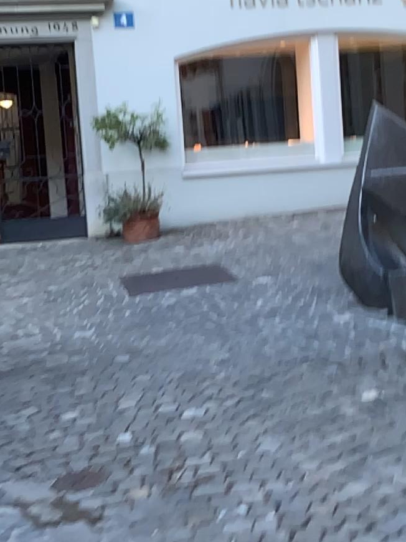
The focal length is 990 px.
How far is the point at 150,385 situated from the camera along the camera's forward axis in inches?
192

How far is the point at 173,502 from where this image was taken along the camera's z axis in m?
3.45

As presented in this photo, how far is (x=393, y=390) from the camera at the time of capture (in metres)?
4.30

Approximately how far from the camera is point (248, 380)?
15.4ft

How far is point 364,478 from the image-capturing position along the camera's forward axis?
134 inches

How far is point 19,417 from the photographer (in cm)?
464
